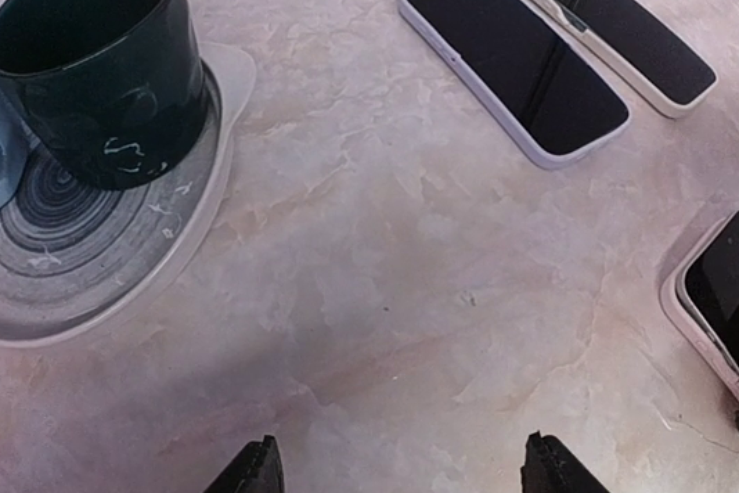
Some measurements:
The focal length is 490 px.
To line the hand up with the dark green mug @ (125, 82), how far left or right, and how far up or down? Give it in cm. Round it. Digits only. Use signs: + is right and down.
(-10, -6)
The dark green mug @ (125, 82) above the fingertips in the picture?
yes
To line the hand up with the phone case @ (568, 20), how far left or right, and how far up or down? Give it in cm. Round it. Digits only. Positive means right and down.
(12, -8)
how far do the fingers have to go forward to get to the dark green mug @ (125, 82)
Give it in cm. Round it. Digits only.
10
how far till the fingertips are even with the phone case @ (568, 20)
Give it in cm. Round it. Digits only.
26
